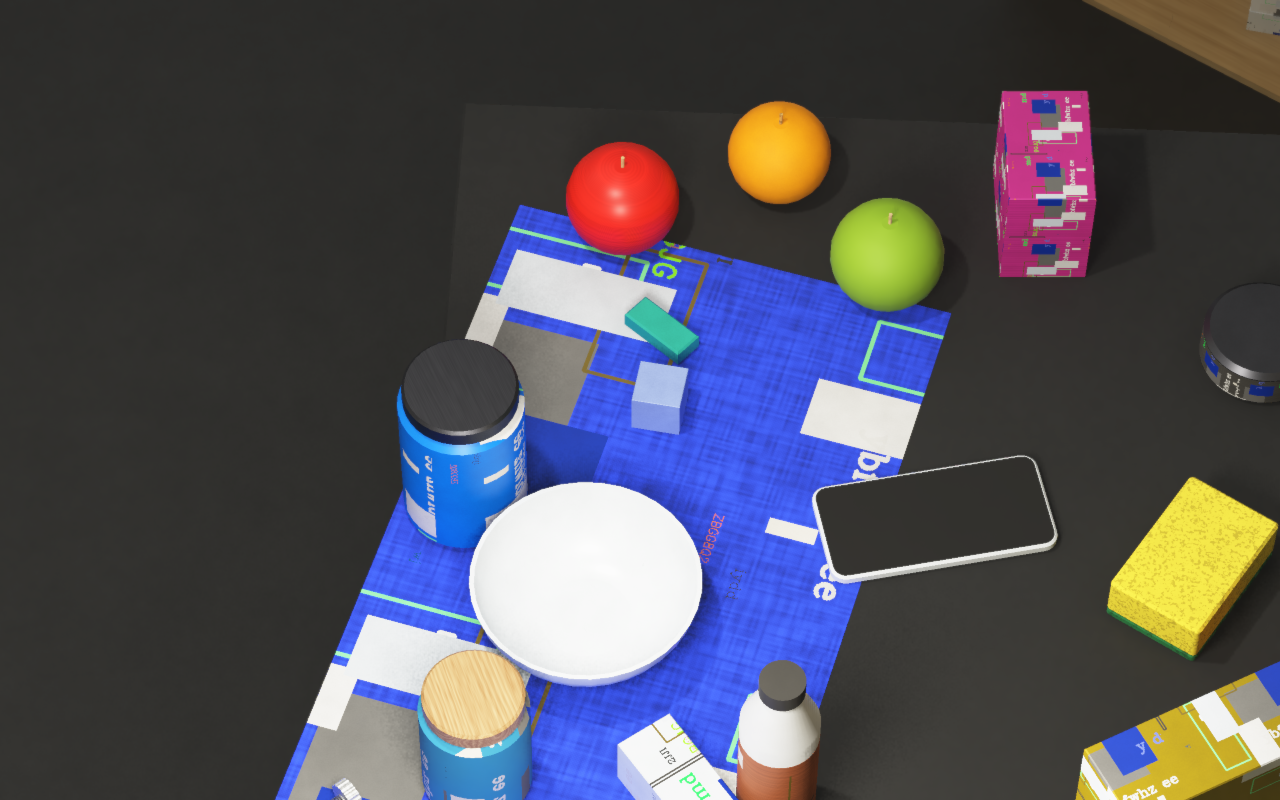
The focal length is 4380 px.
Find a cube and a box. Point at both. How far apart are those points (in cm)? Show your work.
Cube: at (659, 397), depth ≈ 302.2 cm
Box: at (1044, 183), depth ≈ 305.6 cm
Gap across the image ≈ 30.7 cm
Depth gap = 305.6 − 302.2 = 3.4 cm
Distance = √(gap across the image² + depth gap²) = √(30.7² + 3.4²) = 30.9 cm
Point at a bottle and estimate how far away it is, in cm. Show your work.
Location: (778, 737)
Opposite edges: (739, 728), (819, 732)
Apparent size = √((819 − 739)² + (732 − 728)²) = 80 px
Actual size ≈ 5.1 cm
Depth = focal length × actual size ÷ apparent size = 4380 × 5.1 ÷ 80 = 279.2 cm
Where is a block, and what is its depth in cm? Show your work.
Location: (661, 330)
Opposite edges: (632, 308), (690, 352)
Apparent size = √((690 − 632)² + (352 − 308)²) = 73 px
Actual size ≈ 5.4 cm
Depth = focal length × actual size ÷ apparent size = 4380 × 5.4 ÷ 73 = 324.0 cm
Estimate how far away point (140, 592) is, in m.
3.811
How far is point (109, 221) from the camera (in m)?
4.041
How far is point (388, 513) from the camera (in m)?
3.859
